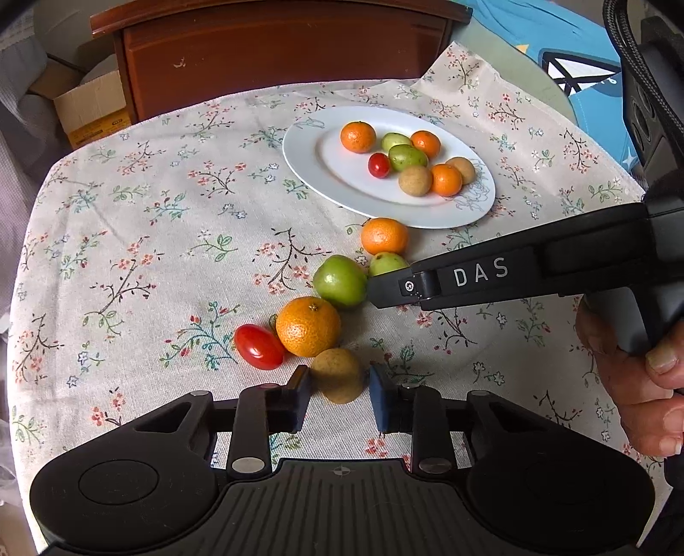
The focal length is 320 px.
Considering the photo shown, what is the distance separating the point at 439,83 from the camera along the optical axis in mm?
388

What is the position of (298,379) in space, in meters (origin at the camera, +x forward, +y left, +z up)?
(0.131, 0.019, -0.036)

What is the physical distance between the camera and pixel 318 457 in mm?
147

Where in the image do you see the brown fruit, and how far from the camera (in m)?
(338, 375), 0.152 m

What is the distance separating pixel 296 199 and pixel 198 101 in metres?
0.226

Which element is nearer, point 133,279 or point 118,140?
point 133,279

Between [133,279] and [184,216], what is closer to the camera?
[133,279]

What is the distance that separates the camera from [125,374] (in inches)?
6.00

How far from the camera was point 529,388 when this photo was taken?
6.96 inches

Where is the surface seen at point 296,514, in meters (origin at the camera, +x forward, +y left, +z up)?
(0.046, 0.008, -0.039)

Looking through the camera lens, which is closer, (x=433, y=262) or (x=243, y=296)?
(x=433, y=262)

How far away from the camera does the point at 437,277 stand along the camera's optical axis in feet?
0.355

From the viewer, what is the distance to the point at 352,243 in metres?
0.228

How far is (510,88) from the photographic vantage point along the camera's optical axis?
29.7 centimetres

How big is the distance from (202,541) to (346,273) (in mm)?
155

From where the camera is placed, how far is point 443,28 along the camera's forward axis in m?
0.334

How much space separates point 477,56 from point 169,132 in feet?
1.385

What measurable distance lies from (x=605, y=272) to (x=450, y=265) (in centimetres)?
5.1
